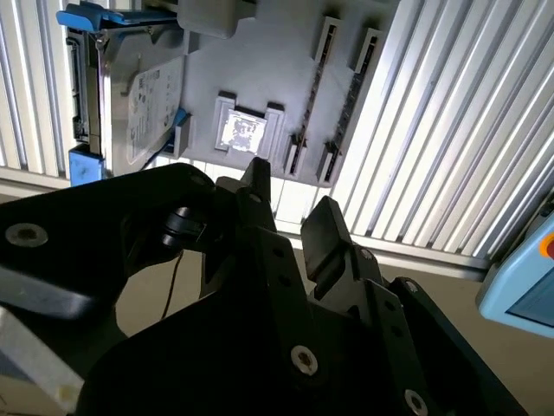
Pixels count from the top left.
Compared with point column 135, row 53, is point column 505, row 276 closer to the camera? Yes or no? -> no
Which object lies further away from the lens, point column 351, row 63 or point column 379, row 217? -> point column 379, row 217
Need depth of point column 429, row 126 from the camera. -> approx. 34.2 centimeters
